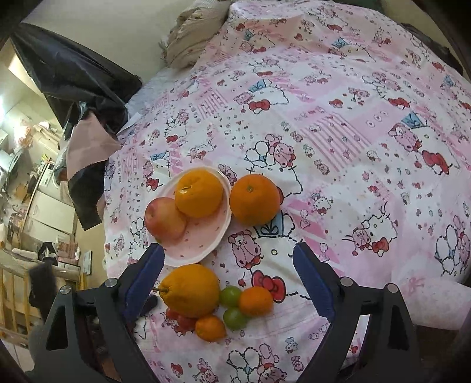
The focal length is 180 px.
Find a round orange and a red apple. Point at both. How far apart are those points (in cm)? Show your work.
Round orange: pixel (199, 193), depth ≈ 27.8 cm
Red apple: pixel (165, 219), depth ≈ 29.2 cm
Gap in the image plane ≈ 7.5 cm
Depth gap = 29.2 − 27.8 = 1.4 cm
Distance = √(gap in the image plane² + depth gap²) = √(7.5² + 1.4²) = 7.6 cm
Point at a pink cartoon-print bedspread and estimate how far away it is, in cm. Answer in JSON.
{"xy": [338, 124], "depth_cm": 25.2}
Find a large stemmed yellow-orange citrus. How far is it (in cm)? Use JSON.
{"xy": [190, 290], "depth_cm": 20.1}
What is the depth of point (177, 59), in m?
0.729
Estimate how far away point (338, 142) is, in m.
0.244
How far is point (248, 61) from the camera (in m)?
0.486
